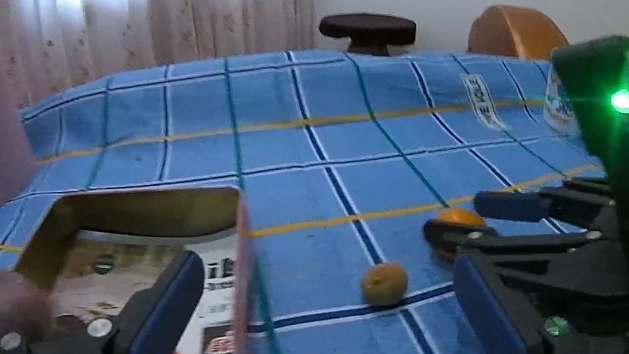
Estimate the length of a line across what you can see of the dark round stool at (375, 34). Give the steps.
Actual size ≈ 58.0 cm
Edges: (319, 30), (415, 37)
Apparent size = √((415 - 319)² + (37 - 30)²) = 96 px
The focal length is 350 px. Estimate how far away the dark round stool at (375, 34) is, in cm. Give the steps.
Distance = focal length · actual size / apparent size = 350 · 58.0 / 96 = 211.5 cm
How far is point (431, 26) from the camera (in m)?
2.333
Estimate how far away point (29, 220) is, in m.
0.235
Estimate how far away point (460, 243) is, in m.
0.175
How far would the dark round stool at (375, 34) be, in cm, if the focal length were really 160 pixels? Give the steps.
Distance = focal length · actual size / apparent size = 160 · 58.0 / 96 = 96.7 cm
